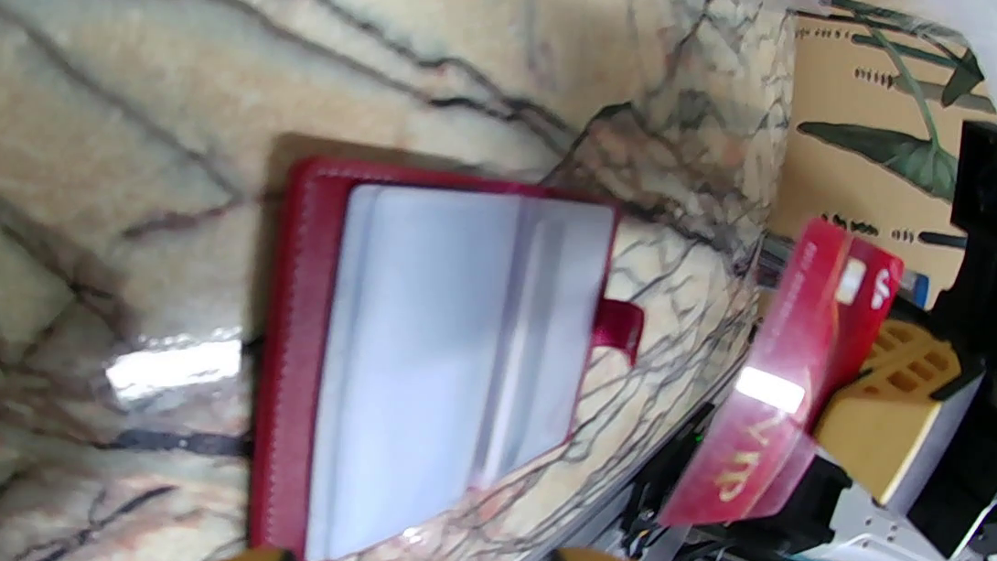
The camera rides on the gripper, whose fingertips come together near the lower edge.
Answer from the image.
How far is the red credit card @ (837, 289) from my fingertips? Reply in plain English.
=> The Euclidean distance from the gripper fingertips to the red credit card @ (837, 289) is 0.117 m.
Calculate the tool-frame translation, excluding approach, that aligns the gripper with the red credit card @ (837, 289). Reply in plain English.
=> To line the gripper up with the red credit card @ (837, 289) in its own frame, it should move 0.107 m to the right and 0.024 m up.
